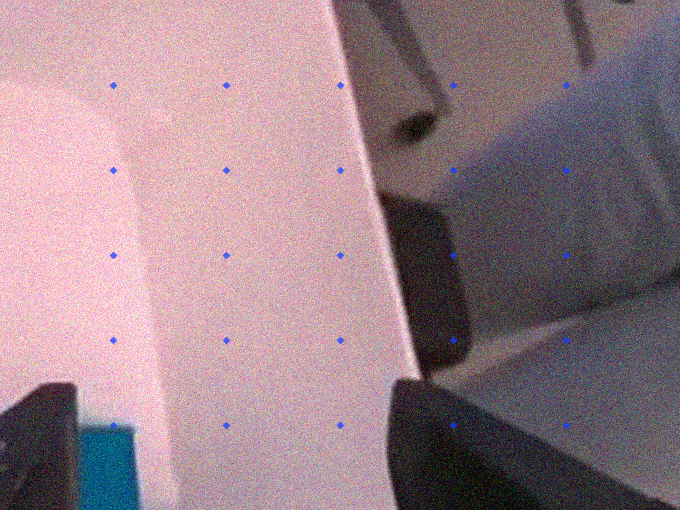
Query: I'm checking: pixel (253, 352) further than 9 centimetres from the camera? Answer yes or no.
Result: Yes.
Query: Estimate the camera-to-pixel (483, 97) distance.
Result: About 164.1 centimetres.
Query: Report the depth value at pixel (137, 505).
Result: About 18.3 centimetres.
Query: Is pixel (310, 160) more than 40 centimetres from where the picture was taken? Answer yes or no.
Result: No.
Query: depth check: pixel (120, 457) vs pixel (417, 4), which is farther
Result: Pixel (417, 4).
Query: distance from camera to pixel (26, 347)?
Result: About 19.4 centimetres.
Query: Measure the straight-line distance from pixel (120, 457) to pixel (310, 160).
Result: About 7.4 centimetres.
